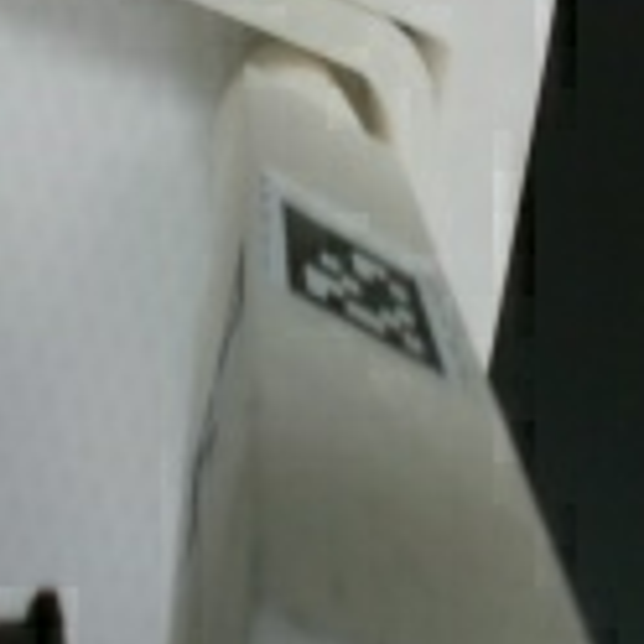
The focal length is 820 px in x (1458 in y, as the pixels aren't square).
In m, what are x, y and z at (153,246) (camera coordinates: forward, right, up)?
(0.187, -0.038, 0.010)

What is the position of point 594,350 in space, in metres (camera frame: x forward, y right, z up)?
(0.213, 0.071, -0.004)

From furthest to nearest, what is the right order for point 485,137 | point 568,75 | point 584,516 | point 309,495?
point 584,516
point 568,75
point 485,137
point 309,495

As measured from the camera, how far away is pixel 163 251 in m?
0.19

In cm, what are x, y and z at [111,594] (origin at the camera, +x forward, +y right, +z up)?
(20.1, -5.1, -3.7)

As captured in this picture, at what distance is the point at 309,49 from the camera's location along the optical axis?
6.45 inches

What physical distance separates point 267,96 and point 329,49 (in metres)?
0.02

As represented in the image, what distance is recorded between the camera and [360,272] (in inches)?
4.21

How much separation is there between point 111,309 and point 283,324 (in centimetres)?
11.1

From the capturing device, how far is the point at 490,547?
0.07 metres

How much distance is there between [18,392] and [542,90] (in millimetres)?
129

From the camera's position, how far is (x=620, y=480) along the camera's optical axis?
221 mm

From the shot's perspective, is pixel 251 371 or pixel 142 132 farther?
pixel 142 132

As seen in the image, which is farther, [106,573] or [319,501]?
[106,573]

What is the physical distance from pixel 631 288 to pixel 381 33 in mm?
90

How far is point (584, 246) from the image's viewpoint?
20.6cm

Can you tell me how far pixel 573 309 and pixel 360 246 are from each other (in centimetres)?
11.2

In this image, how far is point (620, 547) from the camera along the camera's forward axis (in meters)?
0.23

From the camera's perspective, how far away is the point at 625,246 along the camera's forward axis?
0.21 m

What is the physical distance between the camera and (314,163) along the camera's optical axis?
0.13 meters

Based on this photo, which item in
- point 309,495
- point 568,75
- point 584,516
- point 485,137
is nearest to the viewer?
point 309,495

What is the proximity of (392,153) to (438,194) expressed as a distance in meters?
0.01

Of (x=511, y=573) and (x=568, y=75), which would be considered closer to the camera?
(x=511, y=573)
